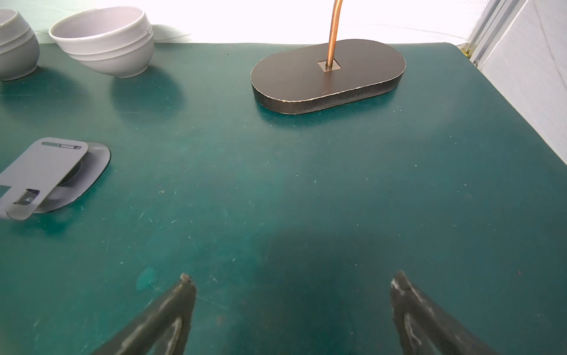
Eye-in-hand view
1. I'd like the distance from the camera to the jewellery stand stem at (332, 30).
24.5 centimetres.
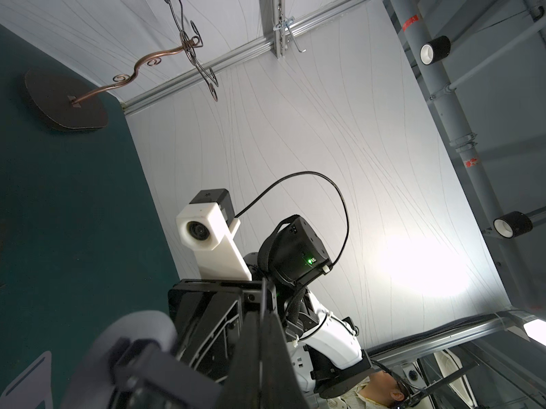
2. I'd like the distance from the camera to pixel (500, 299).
72.0 centimetres.
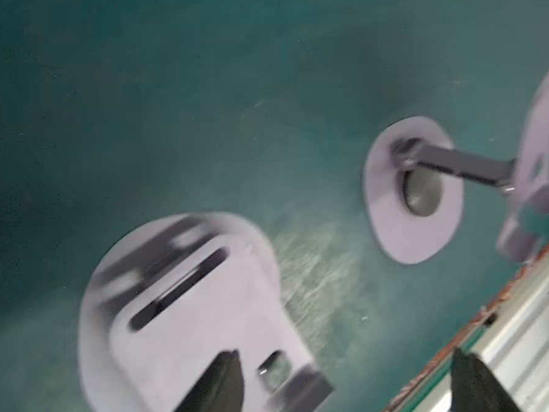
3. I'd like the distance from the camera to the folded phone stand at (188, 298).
17.6 centimetres.
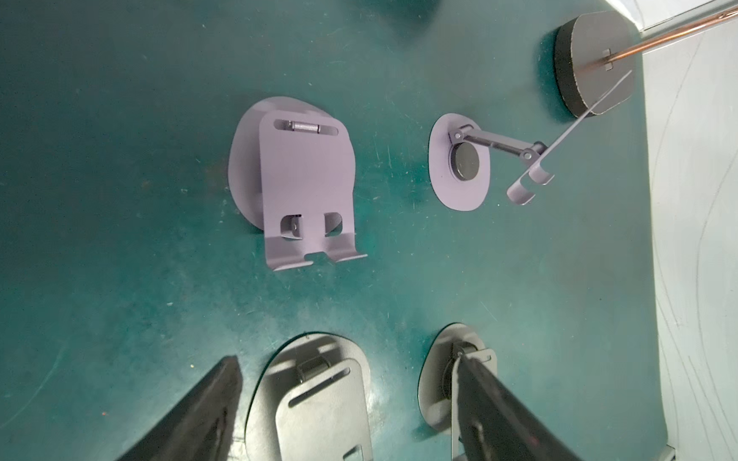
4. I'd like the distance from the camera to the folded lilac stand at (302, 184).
16.4 centimetres.
